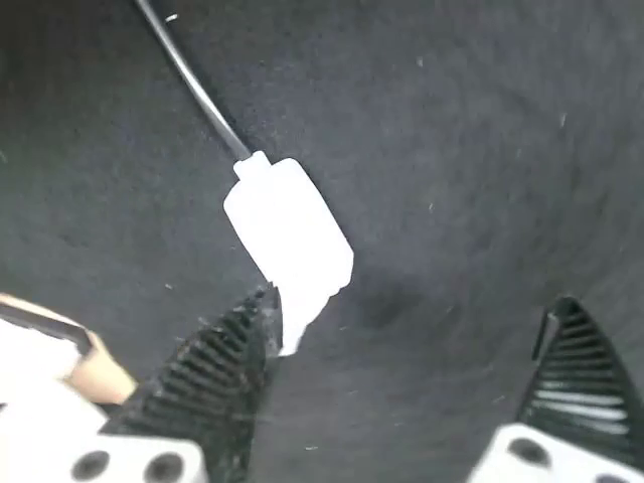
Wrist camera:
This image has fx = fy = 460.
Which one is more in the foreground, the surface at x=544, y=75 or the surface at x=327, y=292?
surface at x=544, y=75

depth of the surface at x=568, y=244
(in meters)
0.178

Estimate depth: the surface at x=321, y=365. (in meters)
0.214

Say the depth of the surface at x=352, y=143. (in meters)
0.162

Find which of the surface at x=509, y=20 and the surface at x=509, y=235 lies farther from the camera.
surface at x=509, y=235

